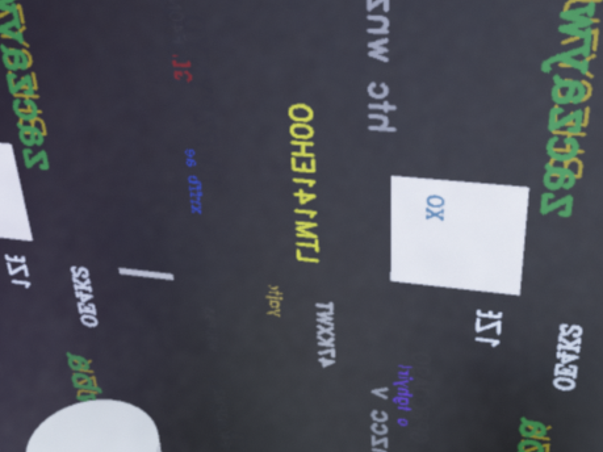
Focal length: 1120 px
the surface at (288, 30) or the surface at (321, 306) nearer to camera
The surface at (288, 30) is nearer the lens.

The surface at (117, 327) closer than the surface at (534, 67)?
No

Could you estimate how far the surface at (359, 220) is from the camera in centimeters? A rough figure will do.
About 25 cm from the camera.

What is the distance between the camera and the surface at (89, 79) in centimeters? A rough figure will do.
The surface at (89, 79) sits about 25 cm away.

